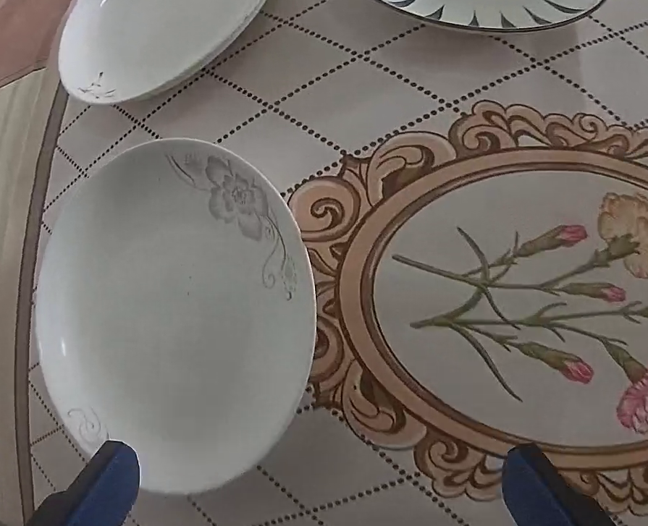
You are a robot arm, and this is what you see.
In this image, the depth of the oval carnation medallion near (561,291) is roughly 0.202 meters.
The estimated distance from the grey flower near (235,197) to the oval carnation medallion near (561,291) is 0.182 meters.
The distance from the camera to the surface at (484,134) is 0.223 meters.
The Euclidean distance from the surface at (381,250) to the surface at (484,134) measures 0.086 meters.
A straight line from the surface at (444,116) to the surface at (93,160) would be 0.254 meters long.
